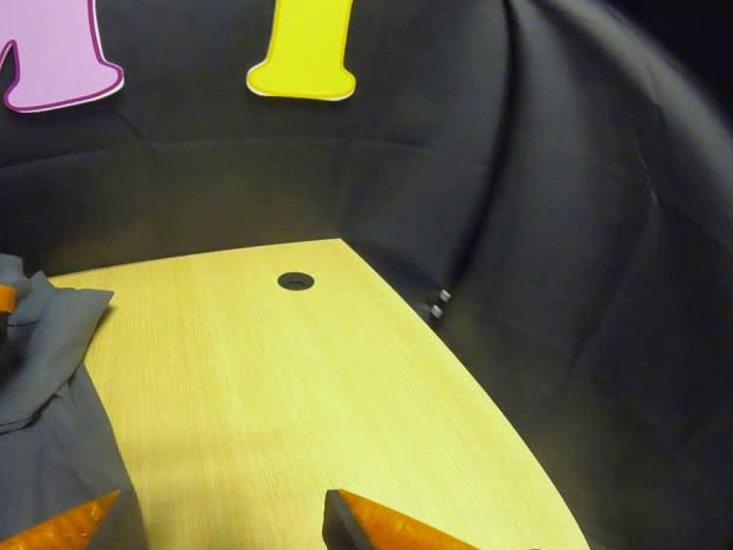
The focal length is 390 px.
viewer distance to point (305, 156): 578 millimeters
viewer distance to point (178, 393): 338 millimeters
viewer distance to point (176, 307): 480 millimeters
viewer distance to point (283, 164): 571 millimeters
